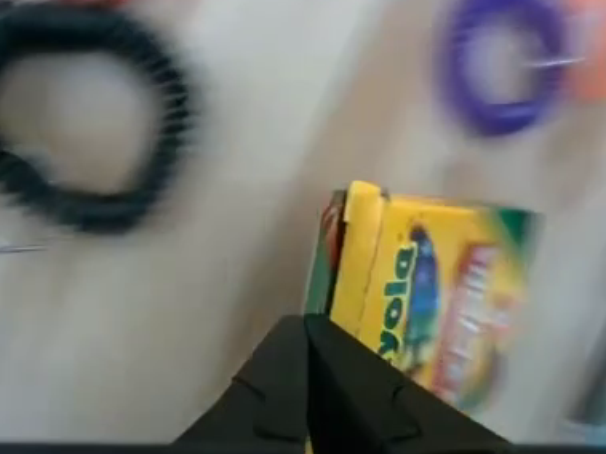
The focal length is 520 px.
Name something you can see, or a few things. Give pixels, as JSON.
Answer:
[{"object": "black coiled band", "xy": [61, 111]}]

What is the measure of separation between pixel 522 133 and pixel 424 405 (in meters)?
0.15

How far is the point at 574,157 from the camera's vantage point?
20.8 cm

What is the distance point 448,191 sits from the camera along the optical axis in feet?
0.58

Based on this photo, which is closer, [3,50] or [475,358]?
[3,50]

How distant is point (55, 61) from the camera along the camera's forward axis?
0.11 m

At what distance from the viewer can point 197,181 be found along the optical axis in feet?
0.43

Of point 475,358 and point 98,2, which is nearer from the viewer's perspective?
point 98,2

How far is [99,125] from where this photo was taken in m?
0.12

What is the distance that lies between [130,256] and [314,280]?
0.05m

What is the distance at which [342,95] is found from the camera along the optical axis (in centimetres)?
14.7

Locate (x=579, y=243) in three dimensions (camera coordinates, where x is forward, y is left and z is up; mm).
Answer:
(222, -113, -7)

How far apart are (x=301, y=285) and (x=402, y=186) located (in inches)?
1.77

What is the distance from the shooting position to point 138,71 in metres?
0.12

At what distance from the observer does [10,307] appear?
112 mm

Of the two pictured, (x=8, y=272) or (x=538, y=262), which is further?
(x=538, y=262)

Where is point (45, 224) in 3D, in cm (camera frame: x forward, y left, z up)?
(11.2, 5.8, 0.1)

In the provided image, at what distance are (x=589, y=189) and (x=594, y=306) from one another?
56 mm
